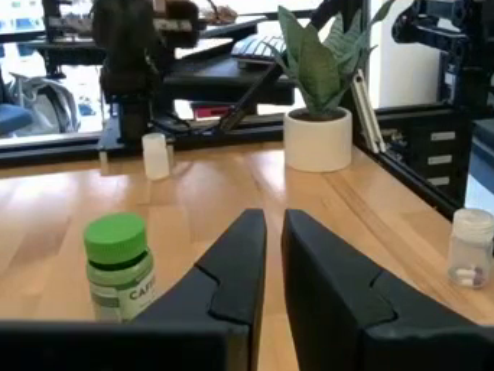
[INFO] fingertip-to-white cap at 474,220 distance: 35.5 cm.
